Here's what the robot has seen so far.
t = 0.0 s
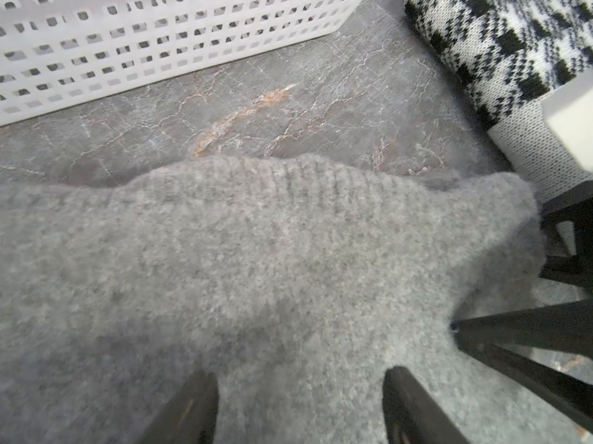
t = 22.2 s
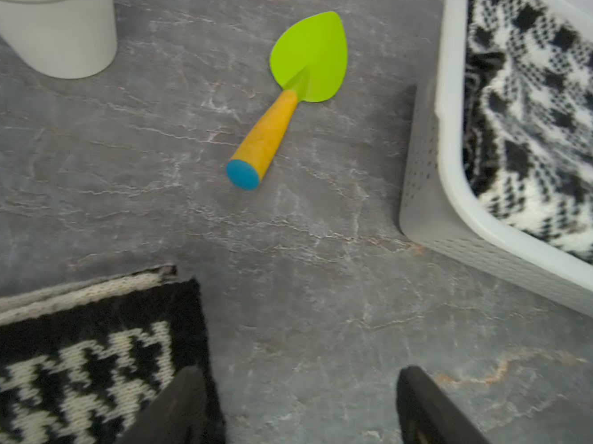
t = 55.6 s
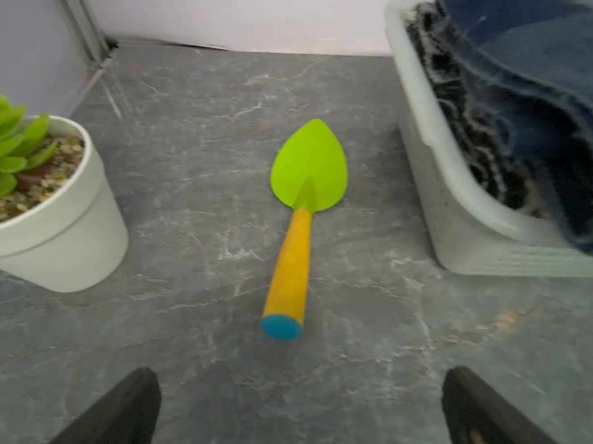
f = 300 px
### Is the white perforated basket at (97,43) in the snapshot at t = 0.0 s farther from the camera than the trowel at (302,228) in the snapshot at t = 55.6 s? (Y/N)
N

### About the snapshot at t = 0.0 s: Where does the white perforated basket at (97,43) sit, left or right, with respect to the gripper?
left

